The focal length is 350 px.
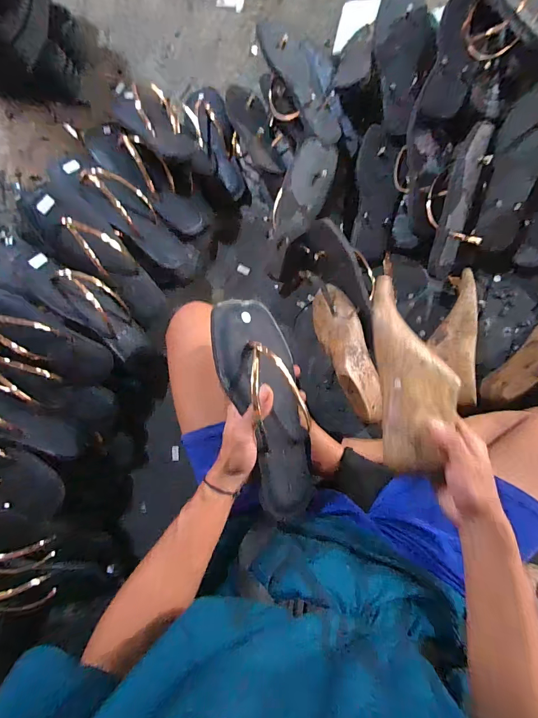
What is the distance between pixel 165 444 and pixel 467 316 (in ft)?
1.880

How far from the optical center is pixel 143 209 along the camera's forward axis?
2.004 ft

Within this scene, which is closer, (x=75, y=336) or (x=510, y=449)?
(x=510, y=449)

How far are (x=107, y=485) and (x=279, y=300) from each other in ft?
1.490

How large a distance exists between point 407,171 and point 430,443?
477 millimetres

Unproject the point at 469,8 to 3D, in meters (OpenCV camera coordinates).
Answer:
(0.314, -0.549, 0.549)

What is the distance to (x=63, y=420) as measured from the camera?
577 mm

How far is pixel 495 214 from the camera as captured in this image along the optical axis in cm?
57.3

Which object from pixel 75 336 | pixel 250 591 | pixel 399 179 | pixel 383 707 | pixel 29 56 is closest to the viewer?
pixel 383 707

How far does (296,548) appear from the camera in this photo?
40.4 centimetres

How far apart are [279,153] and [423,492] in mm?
639

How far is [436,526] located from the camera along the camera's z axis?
1.420 ft

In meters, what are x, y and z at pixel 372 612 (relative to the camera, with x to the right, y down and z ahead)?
(0.105, 0.260, 0.354)

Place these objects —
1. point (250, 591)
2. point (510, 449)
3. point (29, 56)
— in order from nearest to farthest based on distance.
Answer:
point (250, 591) < point (510, 449) < point (29, 56)

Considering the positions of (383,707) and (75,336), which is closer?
(383,707)

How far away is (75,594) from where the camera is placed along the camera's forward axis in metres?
0.595

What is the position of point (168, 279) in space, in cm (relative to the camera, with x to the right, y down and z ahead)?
(-18.9, -14.8, 66.3)

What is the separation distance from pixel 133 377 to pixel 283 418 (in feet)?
1.066

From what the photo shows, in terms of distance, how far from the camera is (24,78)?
2.447 ft

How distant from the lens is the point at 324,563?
0.391m

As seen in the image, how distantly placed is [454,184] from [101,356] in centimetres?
63.3

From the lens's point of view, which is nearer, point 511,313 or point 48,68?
point 511,313

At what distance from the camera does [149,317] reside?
618 millimetres
